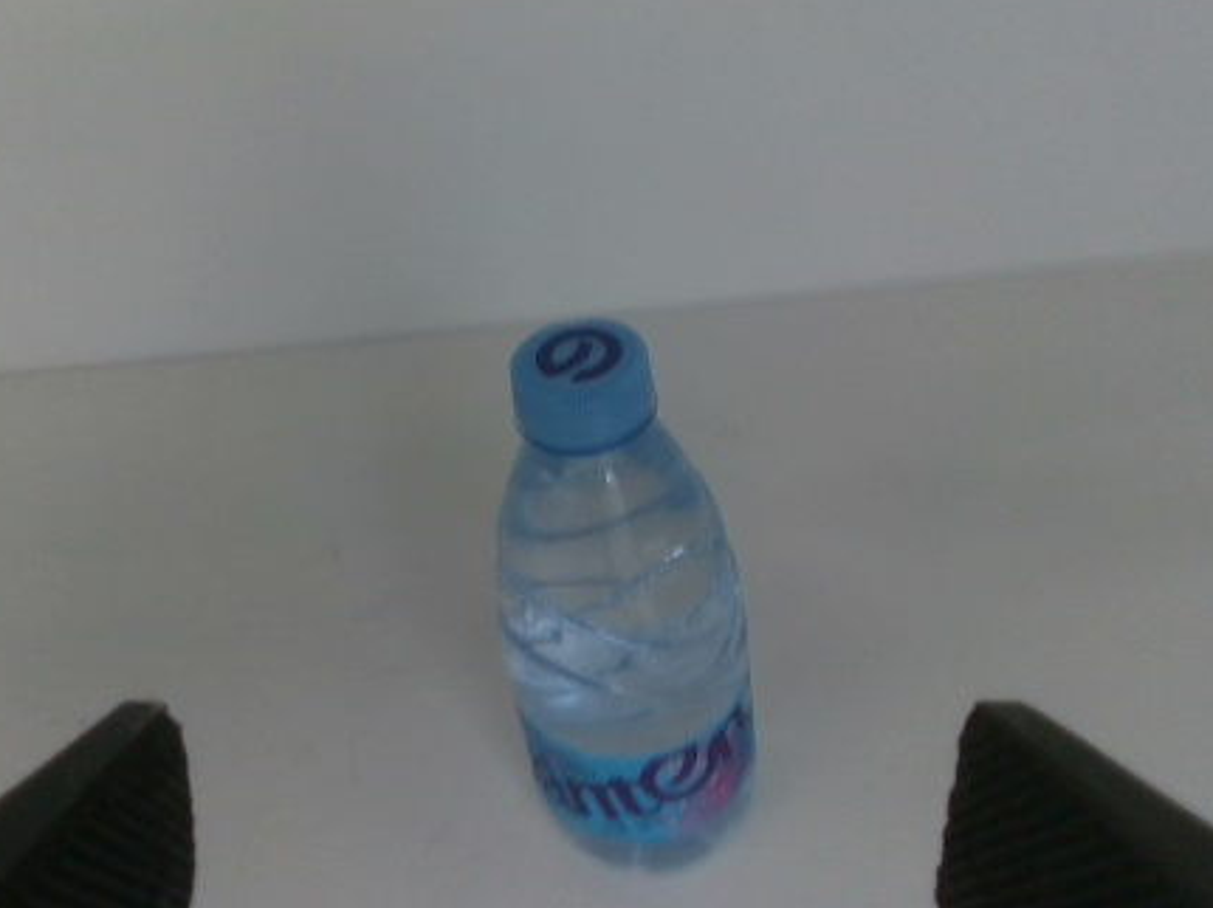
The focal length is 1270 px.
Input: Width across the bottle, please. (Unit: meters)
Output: 0.060
